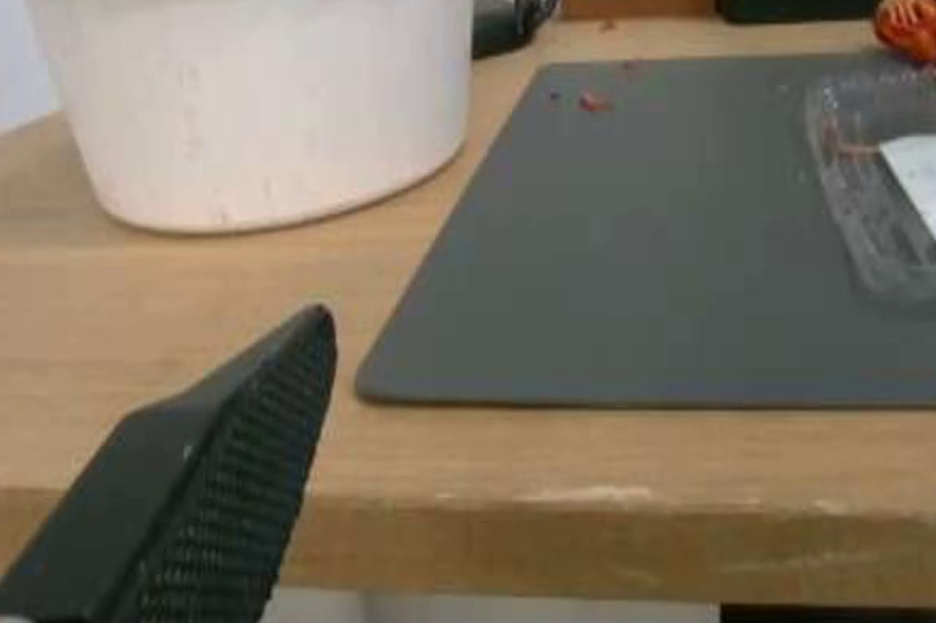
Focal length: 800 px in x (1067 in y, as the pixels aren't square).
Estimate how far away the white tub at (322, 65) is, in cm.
35.0
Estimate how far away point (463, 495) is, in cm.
19.7
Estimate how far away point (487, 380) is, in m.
0.24
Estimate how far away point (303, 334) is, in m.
0.11
